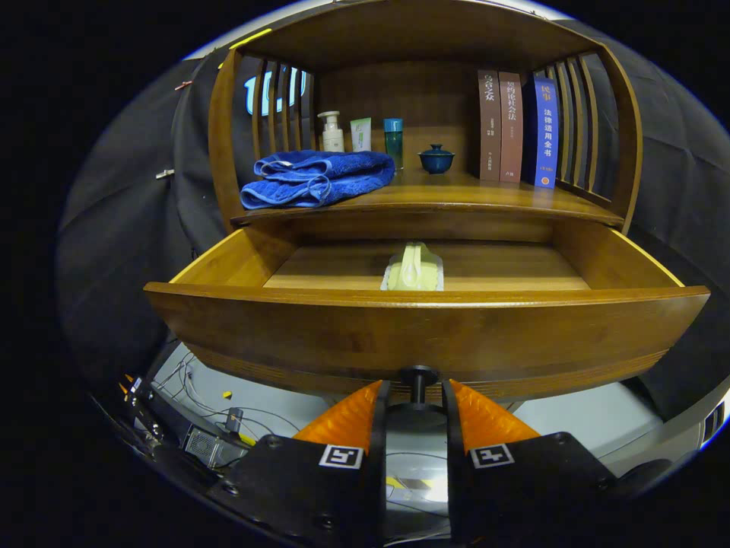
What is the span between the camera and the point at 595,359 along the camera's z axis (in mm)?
106

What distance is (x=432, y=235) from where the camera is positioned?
0.416 metres

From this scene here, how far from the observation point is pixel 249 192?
315mm

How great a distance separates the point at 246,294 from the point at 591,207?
1.295ft

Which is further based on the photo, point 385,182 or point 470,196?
point 385,182

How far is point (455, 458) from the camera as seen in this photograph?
5.7cm

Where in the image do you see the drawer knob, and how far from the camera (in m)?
[419,378], 0.129 m

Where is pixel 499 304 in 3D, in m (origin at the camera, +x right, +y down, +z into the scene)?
(0.063, 0.017, 0.104)

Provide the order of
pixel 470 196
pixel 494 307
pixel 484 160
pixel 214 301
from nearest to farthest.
pixel 494 307 → pixel 214 301 → pixel 470 196 → pixel 484 160

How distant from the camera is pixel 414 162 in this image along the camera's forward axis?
1.741 feet

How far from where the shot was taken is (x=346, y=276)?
0.360m

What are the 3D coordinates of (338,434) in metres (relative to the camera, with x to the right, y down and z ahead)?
(-0.015, 0.072, 0.079)

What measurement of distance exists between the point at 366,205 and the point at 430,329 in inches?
7.42

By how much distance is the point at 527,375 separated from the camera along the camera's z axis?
12.4 centimetres

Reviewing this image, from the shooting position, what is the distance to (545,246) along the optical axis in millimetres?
349

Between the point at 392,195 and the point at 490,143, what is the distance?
0.724ft

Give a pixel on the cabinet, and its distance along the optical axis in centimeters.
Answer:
(427, 221), 40.0 centimeters

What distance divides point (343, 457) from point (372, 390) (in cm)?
6.5

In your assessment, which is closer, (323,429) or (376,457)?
(376,457)
